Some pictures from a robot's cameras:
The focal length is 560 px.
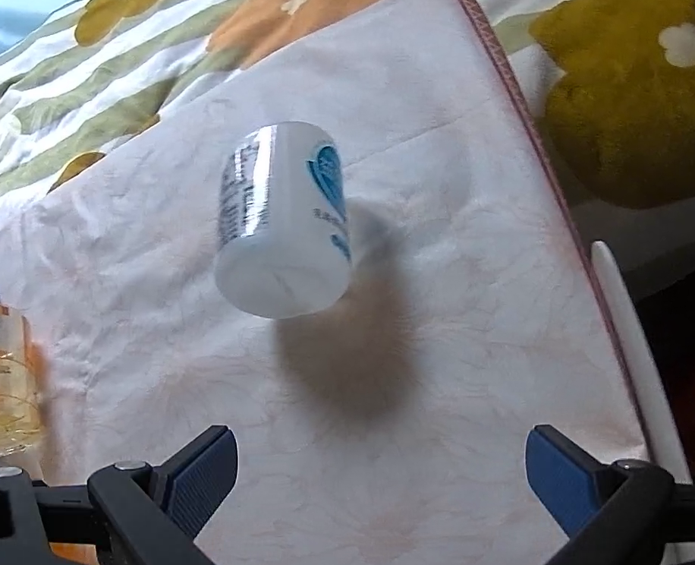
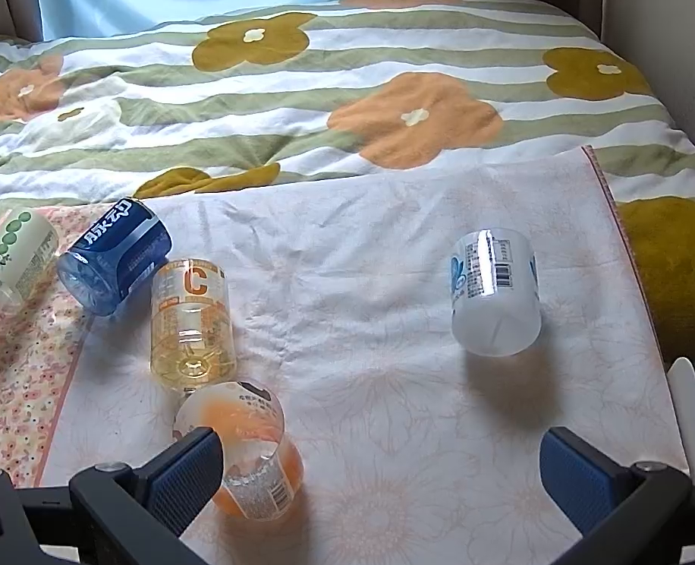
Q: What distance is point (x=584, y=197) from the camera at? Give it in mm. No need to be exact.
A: 475 millimetres.
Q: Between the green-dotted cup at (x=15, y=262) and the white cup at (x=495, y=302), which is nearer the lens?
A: The white cup.
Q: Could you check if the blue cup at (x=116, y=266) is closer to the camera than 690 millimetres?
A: Yes.
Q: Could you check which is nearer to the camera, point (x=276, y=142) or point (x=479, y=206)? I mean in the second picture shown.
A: Point (x=479, y=206).
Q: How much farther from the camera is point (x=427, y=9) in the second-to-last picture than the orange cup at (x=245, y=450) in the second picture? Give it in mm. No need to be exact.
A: 52 millimetres.
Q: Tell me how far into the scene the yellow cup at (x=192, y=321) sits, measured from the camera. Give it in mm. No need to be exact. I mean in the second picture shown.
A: 363 millimetres.
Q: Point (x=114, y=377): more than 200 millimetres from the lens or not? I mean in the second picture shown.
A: Yes.
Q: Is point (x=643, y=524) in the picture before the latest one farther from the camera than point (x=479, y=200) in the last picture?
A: No.
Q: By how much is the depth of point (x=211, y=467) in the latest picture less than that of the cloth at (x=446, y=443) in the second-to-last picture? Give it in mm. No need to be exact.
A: 90 millimetres.
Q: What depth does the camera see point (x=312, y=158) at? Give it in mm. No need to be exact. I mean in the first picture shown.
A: 247 millimetres.
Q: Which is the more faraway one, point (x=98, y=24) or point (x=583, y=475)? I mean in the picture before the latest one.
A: Point (x=98, y=24).
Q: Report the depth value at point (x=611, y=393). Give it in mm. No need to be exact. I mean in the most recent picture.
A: 348 millimetres.
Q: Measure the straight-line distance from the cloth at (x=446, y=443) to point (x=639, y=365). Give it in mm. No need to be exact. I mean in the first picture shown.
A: 80 millimetres.
